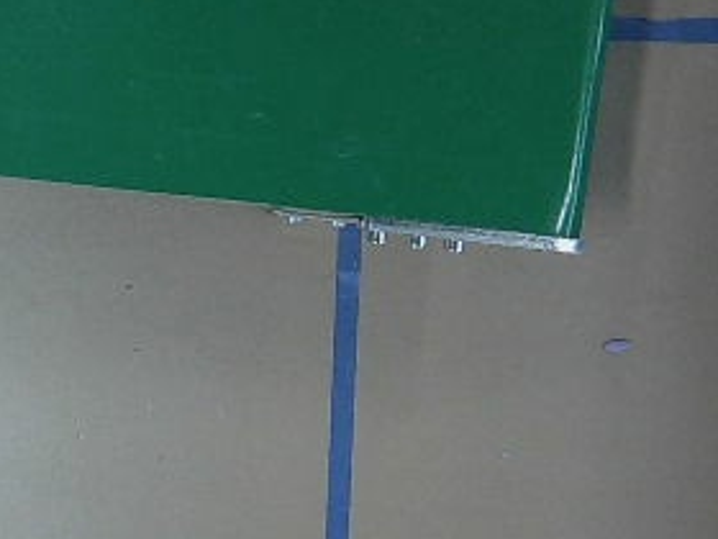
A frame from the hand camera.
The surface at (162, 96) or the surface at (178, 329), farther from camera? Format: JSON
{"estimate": "surface at (178, 329)"}
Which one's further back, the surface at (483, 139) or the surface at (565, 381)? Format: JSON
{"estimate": "surface at (565, 381)"}
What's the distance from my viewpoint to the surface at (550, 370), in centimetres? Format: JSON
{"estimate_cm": 52.1}
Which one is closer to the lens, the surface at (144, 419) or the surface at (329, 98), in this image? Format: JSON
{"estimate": "surface at (329, 98)"}
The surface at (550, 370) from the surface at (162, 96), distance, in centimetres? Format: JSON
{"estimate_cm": 20.9}
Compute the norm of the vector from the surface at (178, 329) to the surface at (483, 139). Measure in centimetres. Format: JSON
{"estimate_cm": 15.5}
